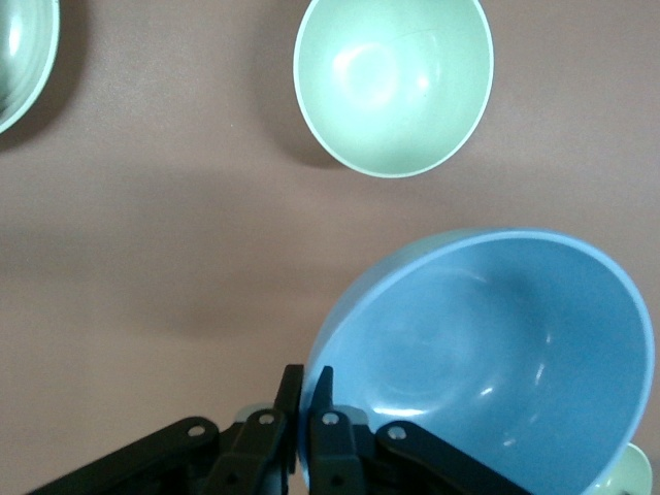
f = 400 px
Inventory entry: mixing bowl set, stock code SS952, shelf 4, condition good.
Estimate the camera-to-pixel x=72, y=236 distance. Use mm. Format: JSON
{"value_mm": 301}
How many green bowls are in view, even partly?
Three
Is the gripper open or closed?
Closed on a rim
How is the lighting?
The lighting is soft and fairly even, with some bright reflections on glossy surfaces.
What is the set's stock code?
The stock code is SS952.
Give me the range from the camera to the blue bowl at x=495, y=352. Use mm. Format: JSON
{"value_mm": 187}
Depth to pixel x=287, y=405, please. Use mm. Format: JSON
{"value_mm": 129}
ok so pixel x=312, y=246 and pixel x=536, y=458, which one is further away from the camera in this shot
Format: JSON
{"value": "pixel x=312, y=246"}
